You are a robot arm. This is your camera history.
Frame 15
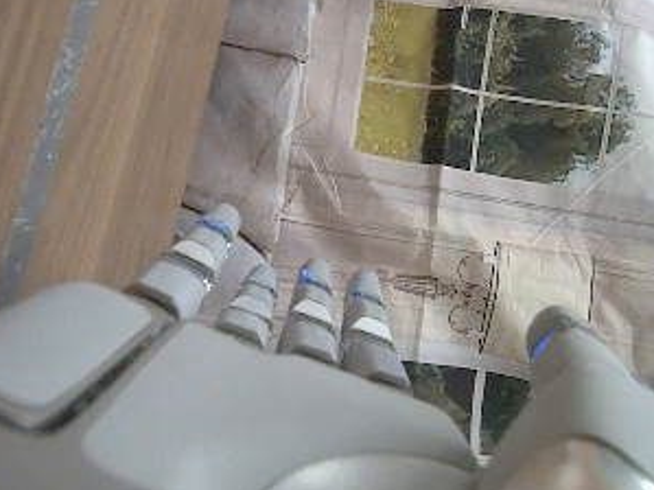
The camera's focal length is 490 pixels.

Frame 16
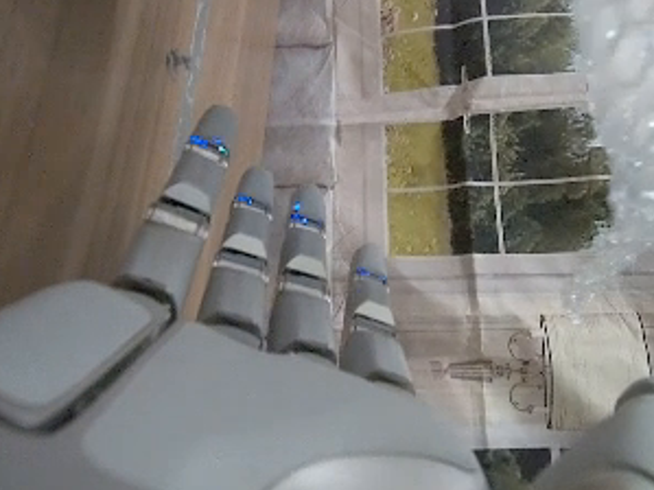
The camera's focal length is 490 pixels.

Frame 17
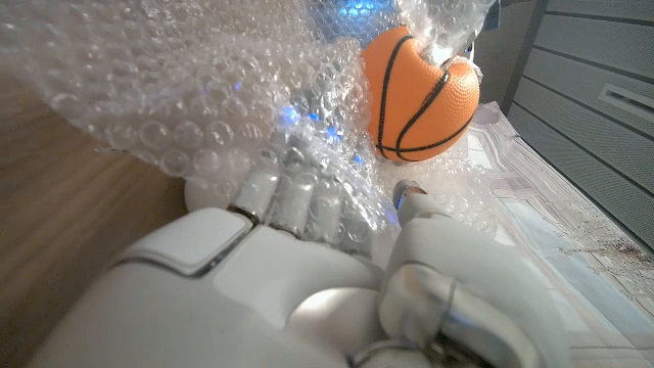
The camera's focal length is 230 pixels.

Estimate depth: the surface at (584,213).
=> I'd estimate 63.5 cm.
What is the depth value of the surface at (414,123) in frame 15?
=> I'd say 49.3 cm.
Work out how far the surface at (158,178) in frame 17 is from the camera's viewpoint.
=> Looks like 17.9 cm.
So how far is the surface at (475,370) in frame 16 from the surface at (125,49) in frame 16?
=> Around 41.9 cm.
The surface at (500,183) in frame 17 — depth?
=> Close to 75.8 cm.
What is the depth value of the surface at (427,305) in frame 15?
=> Maybe 49.8 cm.
